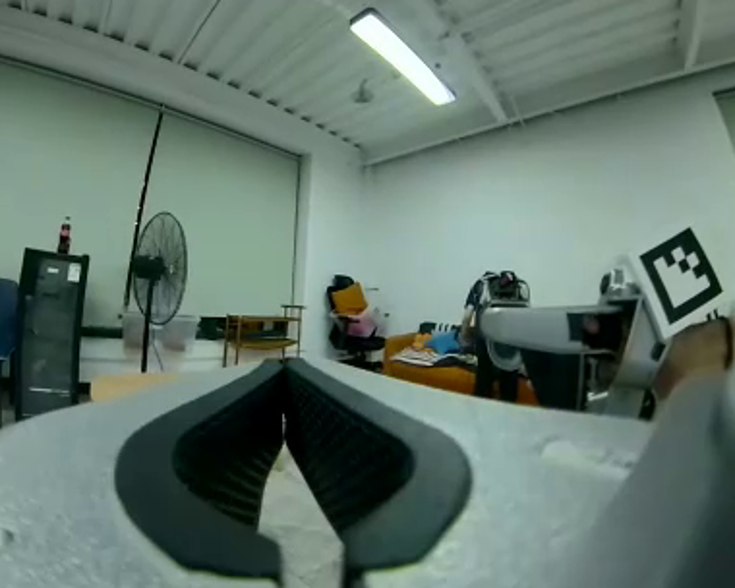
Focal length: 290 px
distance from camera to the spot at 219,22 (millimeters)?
1367
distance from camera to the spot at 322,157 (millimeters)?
3324
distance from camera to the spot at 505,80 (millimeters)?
2326
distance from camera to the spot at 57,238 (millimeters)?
1412
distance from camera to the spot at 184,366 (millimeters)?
2187
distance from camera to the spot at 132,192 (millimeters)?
1839
